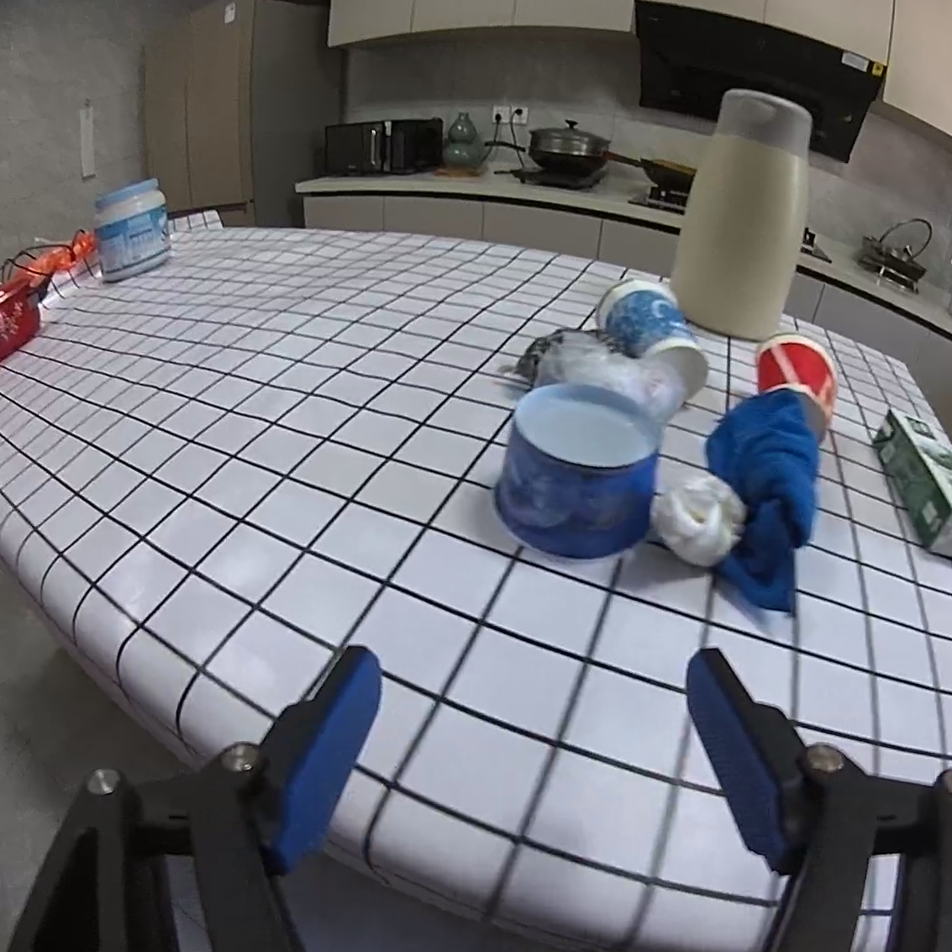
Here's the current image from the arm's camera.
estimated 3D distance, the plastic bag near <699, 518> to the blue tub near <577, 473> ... 0.059 m
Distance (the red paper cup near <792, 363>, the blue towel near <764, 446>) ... 0.114 m
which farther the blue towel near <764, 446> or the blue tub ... the blue towel
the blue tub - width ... 0.068 m
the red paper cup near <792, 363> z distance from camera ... 0.311 m
